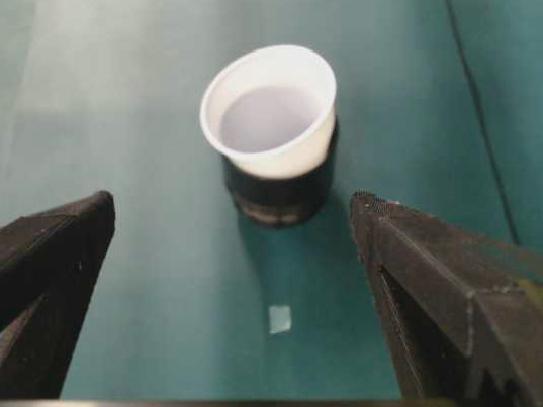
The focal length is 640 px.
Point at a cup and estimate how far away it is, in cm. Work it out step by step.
Pixel: (267, 106)
Edges: (266, 48), (270, 225)
Span in the image = √((270 - 266)² + (225 - 48)²) = 177 px
True span ≈ 10.8 cm
Depth = focal length × true span / span in the image = 640 × 10.8 / 177 = 39.1 cm
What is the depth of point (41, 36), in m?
0.504
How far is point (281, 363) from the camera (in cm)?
35.8
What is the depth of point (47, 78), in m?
0.480
